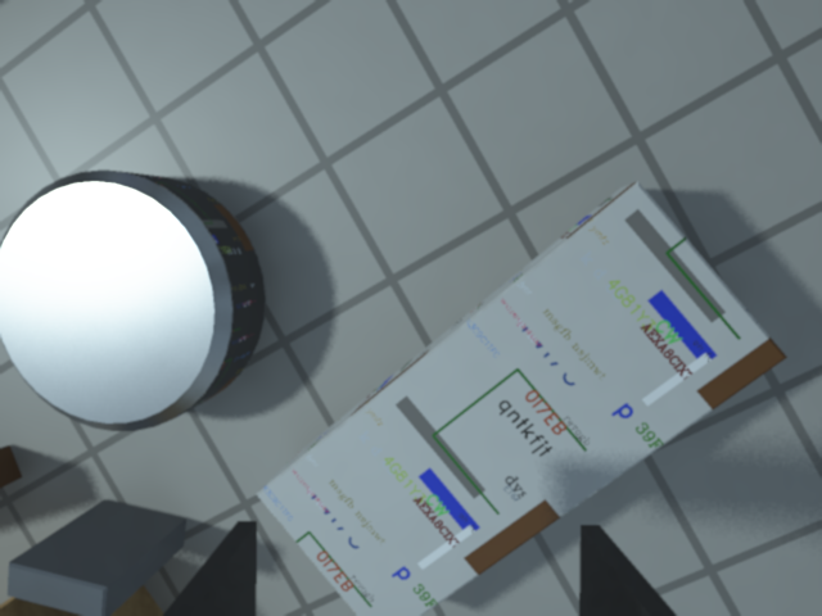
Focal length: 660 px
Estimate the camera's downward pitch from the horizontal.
78 degrees.
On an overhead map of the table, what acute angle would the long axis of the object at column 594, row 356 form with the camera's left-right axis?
41 degrees.
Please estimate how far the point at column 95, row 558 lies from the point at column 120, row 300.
8.7 cm.
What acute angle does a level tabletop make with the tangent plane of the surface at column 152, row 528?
90 degrees.
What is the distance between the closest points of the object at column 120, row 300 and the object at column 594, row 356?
3.5 cm.
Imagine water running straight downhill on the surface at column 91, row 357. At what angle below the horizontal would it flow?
0 degrees.
